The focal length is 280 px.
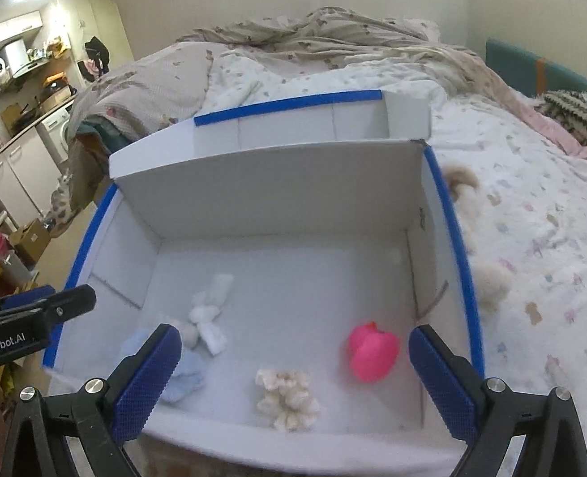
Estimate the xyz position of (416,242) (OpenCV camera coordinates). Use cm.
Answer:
(12.8, 0.4, 26.7)

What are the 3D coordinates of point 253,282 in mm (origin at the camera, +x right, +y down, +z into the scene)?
(-44, 49, 302)

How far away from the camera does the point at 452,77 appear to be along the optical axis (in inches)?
29.21

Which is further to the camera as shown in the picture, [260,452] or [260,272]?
[260,272]

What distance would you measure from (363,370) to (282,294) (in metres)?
0.120

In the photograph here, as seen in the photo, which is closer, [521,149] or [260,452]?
[260,452]

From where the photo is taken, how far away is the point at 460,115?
0.631 m

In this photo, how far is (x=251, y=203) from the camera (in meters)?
0.292

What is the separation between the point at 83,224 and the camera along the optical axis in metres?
1.545

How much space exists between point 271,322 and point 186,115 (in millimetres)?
616

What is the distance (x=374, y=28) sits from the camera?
989 millimetres

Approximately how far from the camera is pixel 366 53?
98.7 centimetres

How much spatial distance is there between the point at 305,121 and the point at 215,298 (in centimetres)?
32.0

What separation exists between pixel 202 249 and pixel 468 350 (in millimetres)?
312

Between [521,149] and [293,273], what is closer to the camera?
[293,273]

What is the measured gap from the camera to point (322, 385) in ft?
0.739

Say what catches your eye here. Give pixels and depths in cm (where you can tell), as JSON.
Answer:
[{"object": "white cardboard box", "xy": [268, 190], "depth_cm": 27.3}, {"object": "pink rubber duck", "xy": [373, 349], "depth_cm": 20.1}, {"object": "patterned quilt", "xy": [546, 252]}, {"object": "white knotted cloth", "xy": [210, 311], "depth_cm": 26.9}, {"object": "beige plush toy", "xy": [490, 284], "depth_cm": 21.5}, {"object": "cream fluffy scrunchie", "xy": [288, 398], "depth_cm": 20.3}]

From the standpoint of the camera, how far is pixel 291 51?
1.147 meters
